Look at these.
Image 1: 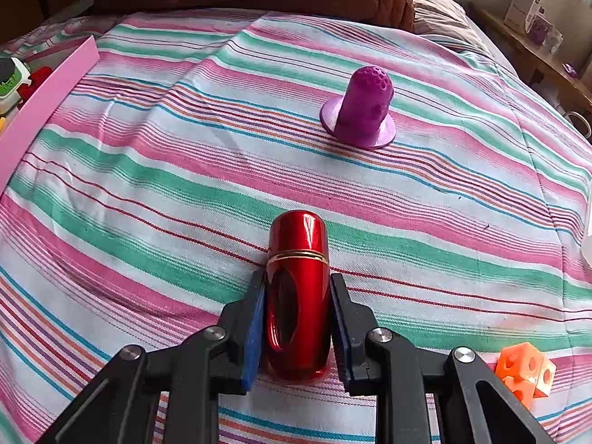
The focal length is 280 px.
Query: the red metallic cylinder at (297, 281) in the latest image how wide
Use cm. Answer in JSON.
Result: {"result_cm": 2.4}
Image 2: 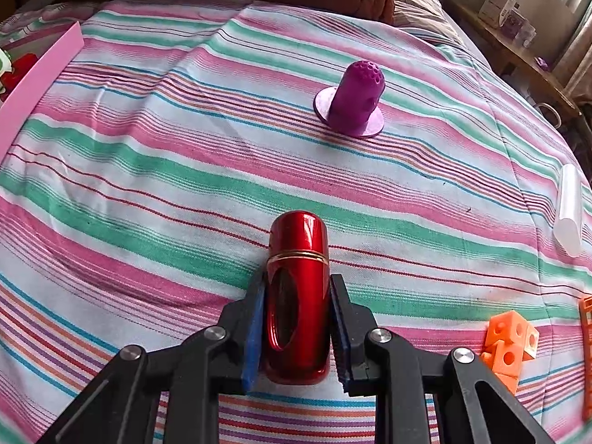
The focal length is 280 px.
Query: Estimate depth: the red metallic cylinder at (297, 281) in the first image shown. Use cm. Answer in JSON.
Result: {"result_cm": 10.3}
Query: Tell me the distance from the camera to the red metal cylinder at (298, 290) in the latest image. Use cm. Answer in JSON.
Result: {"result_cm": 10.1}
